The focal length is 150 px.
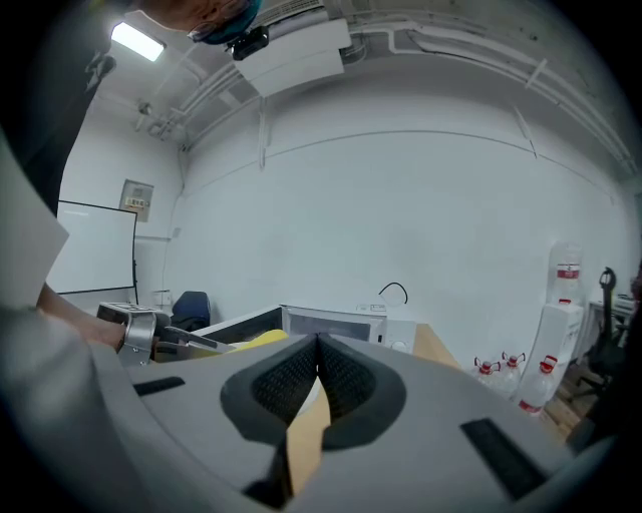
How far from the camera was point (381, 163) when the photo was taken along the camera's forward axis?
879 millimetres

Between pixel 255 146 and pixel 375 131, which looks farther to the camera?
pixel 255 146

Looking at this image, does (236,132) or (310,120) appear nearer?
(310,120)

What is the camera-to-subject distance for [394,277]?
2.793ft

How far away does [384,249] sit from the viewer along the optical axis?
873 millimetres

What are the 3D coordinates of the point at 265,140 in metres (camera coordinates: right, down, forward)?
(-0.536, -1.143, 1.199)

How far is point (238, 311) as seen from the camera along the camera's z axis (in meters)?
1.25

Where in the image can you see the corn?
(255, 342)

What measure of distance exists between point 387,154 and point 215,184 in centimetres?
175.9

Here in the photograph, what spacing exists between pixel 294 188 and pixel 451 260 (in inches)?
46.32

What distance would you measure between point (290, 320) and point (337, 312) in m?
0.18

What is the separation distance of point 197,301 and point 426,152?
224.7 cm

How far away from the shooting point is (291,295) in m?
1.07

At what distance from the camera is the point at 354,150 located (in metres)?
0.94

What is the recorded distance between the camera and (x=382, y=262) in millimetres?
876

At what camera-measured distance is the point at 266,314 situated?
1.332 feet

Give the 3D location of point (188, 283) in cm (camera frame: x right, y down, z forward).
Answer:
(-169.8, 31.5, 155.9)

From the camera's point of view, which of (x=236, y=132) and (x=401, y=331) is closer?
(x=401, y=331)
